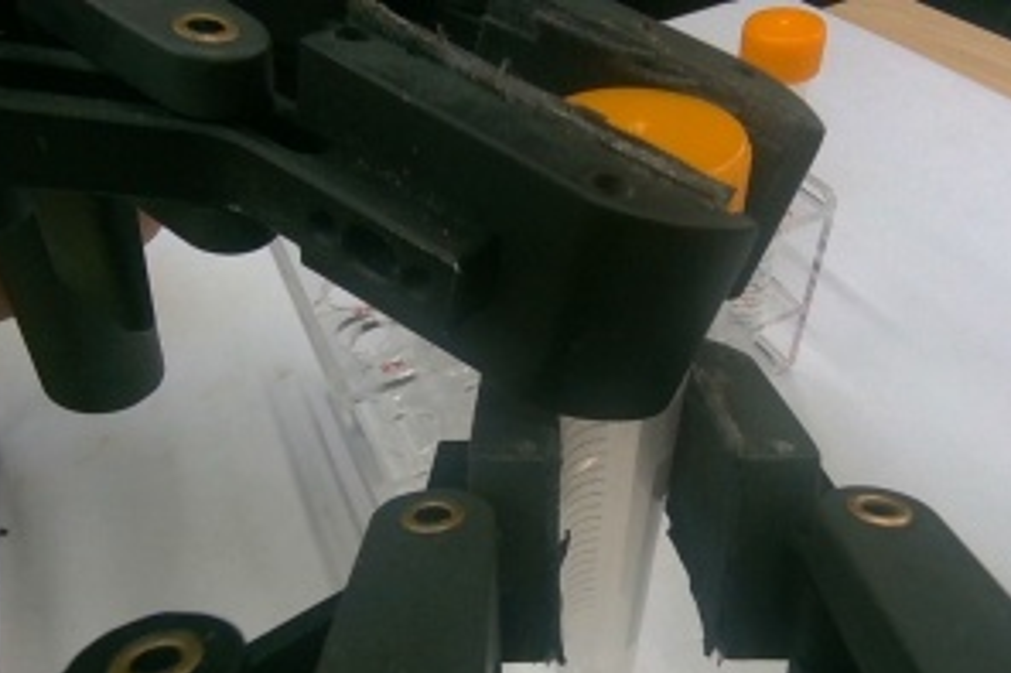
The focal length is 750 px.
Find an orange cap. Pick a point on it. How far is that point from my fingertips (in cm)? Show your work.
Where the fingertips would meet: pixel (617, 453), depth ≈ 11.2 cm
Orange cap: pixel (787, 42), depth ≈ 18.1 cm
Ahead = object depth - fingertip depth = 18.1 - 11.2 = 6.9 cm
Right of the fingertips ≈ 4.7 cm
Down from the fingertips ≈ -9.6 cm
Straight-line distance = sqrt(ahead^2 + right^2 + down^2) = sqrt(6.9^2 + 4.7^2 + (-9.6)^2) = 12.7 cm
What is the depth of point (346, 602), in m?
0.061
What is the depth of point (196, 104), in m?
0.085
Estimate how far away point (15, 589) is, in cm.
22.9
